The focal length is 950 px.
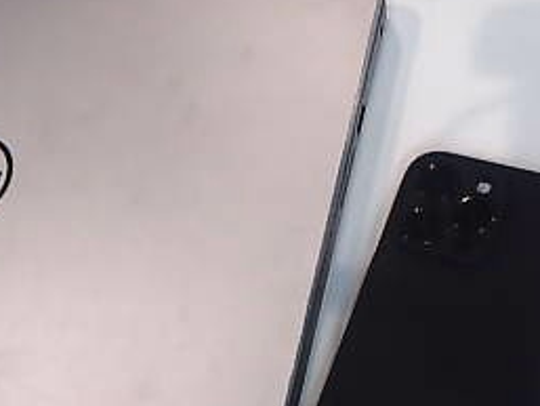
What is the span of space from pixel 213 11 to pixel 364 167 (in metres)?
0.100

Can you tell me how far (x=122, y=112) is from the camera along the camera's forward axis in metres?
0.420

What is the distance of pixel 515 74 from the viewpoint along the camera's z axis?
15.49 inches

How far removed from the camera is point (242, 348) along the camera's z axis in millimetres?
357

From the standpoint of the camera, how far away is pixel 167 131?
1.341ft

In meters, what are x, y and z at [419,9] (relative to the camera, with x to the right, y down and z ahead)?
(0.066, -0.086, 0.422)

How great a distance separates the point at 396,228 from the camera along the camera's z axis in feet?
1.211

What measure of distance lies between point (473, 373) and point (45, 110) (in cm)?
22.0

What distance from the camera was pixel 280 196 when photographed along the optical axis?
37.9cm

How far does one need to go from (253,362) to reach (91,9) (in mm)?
190

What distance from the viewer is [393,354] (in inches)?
13.42

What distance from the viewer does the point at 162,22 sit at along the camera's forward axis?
1.425ft

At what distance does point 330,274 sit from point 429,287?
0.045 m

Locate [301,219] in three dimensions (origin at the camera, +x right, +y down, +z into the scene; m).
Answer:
(0.012, 0.007, 0.372)

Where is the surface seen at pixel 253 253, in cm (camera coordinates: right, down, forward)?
(-0.6, 2.0, 37.2)

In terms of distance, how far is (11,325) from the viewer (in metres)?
0.391
